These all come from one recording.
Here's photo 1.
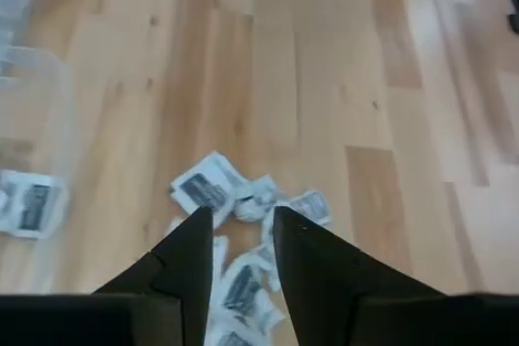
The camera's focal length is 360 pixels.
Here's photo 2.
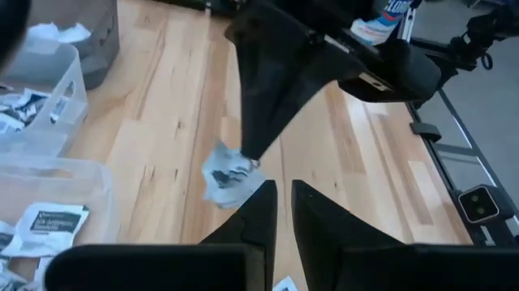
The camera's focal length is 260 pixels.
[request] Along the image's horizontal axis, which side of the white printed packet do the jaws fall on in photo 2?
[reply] Right.
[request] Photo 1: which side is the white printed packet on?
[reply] Left.
